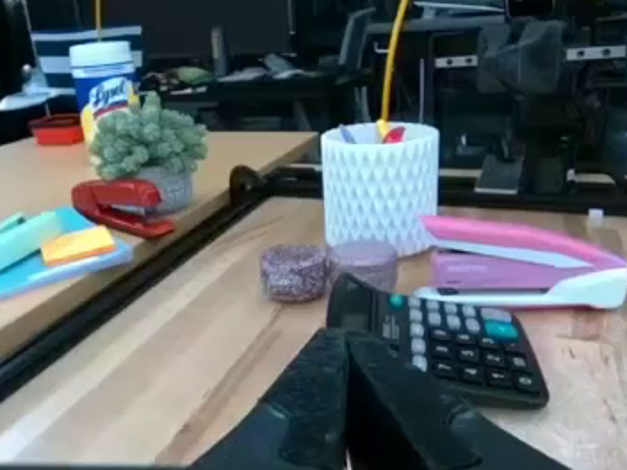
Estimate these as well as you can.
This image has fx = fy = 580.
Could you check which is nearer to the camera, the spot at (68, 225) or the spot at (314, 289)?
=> The spot at (314, 289).
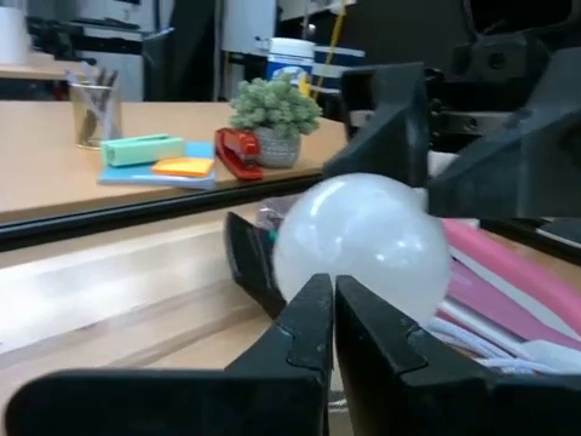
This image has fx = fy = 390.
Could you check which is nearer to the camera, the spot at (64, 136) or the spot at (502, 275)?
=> The spot at (502, 275).
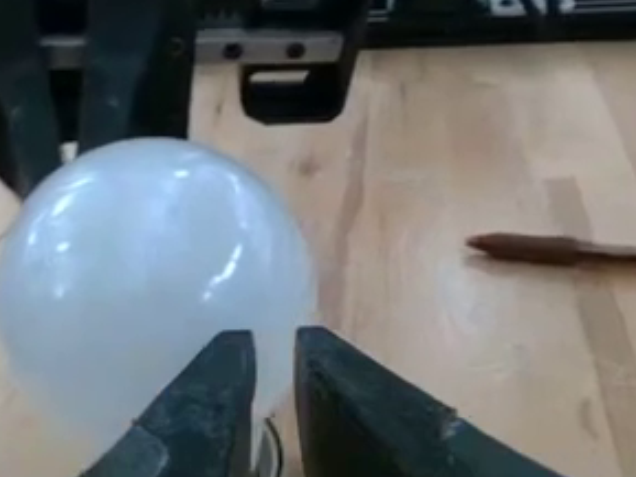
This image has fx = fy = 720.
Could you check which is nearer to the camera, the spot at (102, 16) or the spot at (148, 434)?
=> The spot at (148, 434).
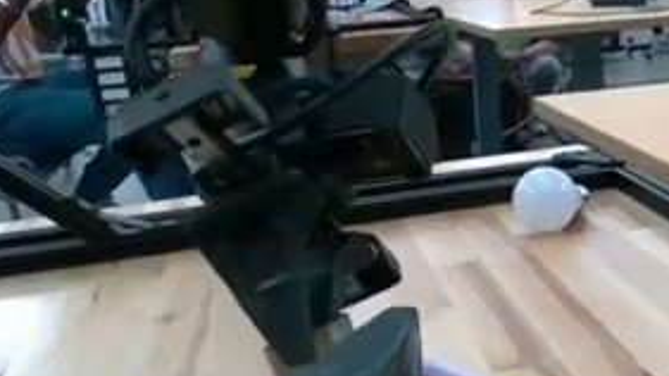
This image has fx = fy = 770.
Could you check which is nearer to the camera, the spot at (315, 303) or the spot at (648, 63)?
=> The spot at (315, 303).
